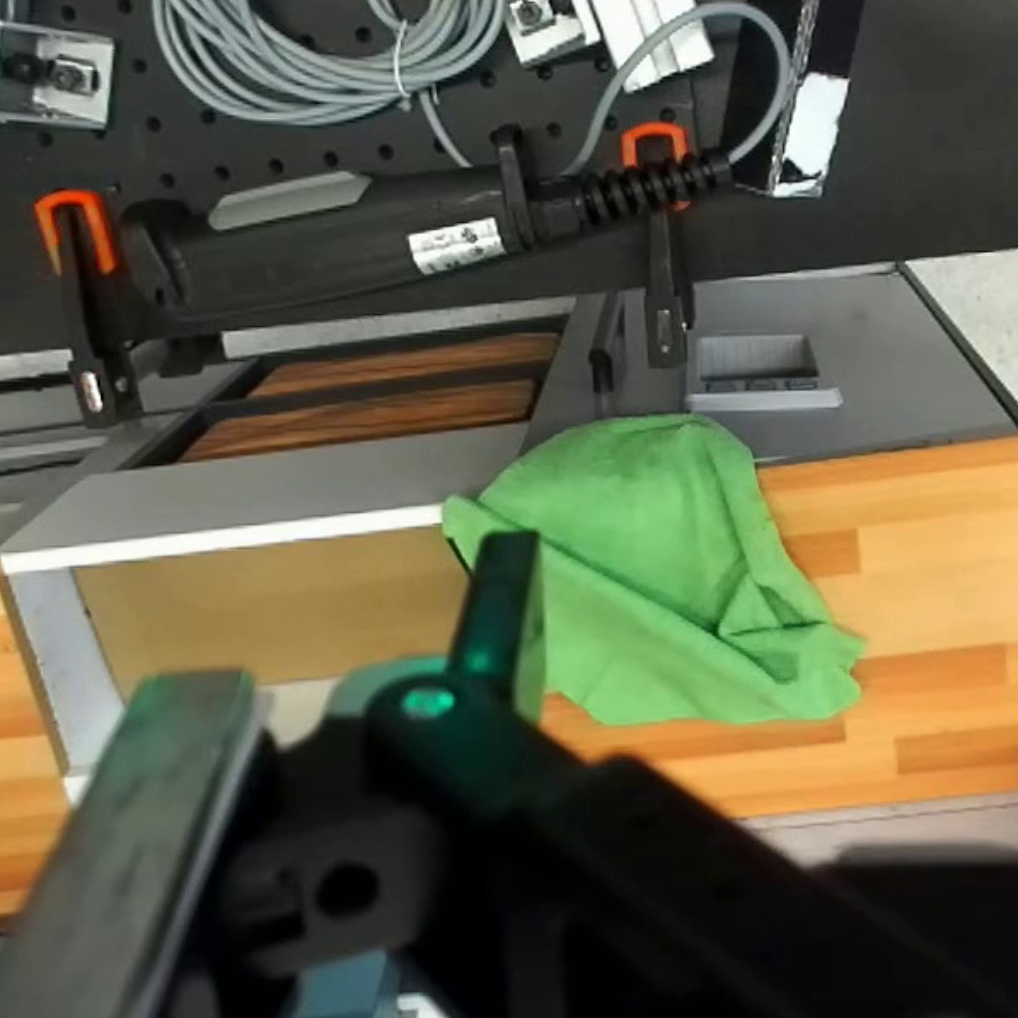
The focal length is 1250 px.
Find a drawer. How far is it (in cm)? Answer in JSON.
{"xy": [260, 500], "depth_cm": 85.4}
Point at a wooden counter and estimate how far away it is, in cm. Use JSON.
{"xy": [984, 619], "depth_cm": 76.8}
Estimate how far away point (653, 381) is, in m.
0.895
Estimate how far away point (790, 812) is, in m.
0.812
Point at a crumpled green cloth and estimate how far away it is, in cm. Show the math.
Location: (652, 555)
Endpoints: (582, 426), (713, 722)
Apparent size = √((713 − 582)² + (722 − 426)²) = 324 px
Actual size ≈ 20.1 cm
Distance = focal length × actual size / apparent size = 1250 × 20.1 / 324 = 77.5 cm
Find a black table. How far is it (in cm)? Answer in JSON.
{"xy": [933, 162], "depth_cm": 56.5}
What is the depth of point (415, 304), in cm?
58.0
